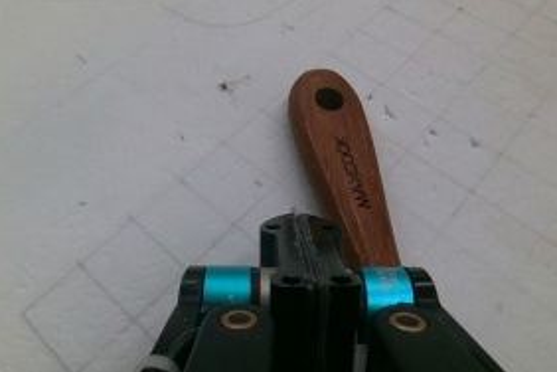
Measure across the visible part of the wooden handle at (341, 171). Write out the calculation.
Physical size ≈ 2.1 cm
Opposite edges: (308, 179), (376, 163)
Size in the image = √((376 - 308)² + (179 - 163)²) = 70 px
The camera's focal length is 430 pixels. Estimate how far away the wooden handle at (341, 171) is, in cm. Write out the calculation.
Depth = focal length · physical size / size in the image = 430 · 2.1 / 70 = 12.9 cm
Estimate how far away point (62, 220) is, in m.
0.132
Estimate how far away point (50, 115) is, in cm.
15.2
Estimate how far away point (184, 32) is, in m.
0.172
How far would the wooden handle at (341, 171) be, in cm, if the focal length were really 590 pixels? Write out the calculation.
Depth = focal length · physical size / size in the image = 590 · 2.1 / 70 = 17.7 cm
